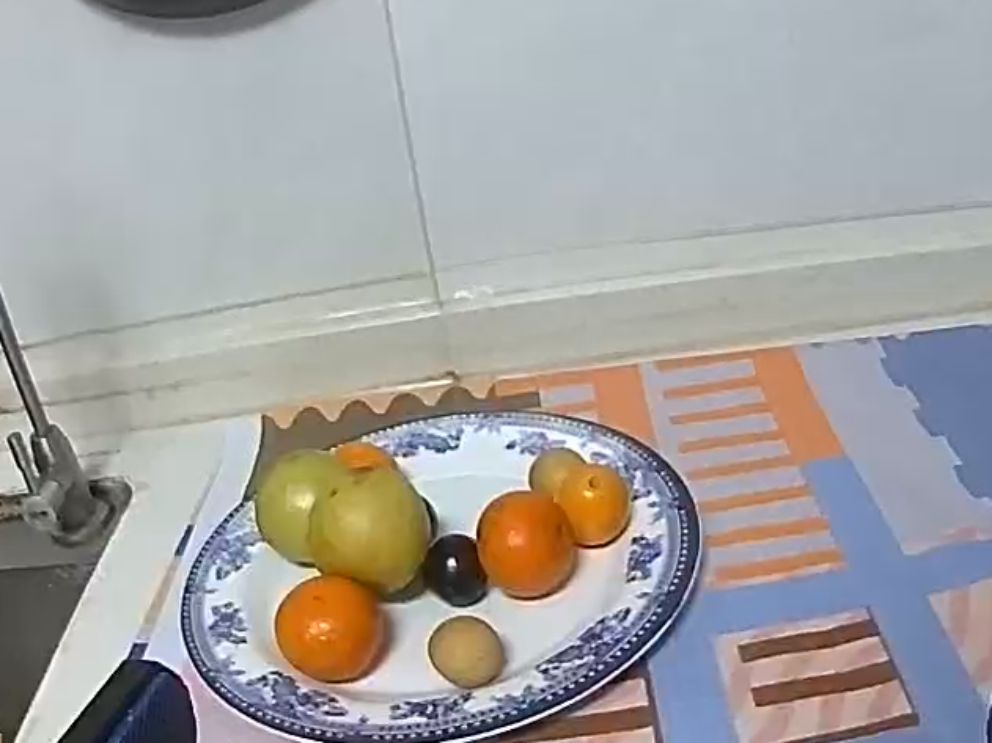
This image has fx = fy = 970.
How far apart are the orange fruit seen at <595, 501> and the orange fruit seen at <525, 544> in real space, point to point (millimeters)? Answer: 41 mm
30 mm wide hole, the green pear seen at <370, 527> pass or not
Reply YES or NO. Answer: NO
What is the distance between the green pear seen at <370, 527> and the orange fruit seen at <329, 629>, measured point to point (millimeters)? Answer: 44 mm
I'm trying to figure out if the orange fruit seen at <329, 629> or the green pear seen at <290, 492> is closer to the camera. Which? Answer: The orange fruit
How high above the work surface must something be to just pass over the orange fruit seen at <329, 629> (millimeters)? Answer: 36 mm
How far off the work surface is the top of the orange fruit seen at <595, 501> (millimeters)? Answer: 31 mm
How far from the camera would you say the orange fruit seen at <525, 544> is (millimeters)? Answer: 364 mm
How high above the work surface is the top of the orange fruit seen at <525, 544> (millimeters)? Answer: 39 mm
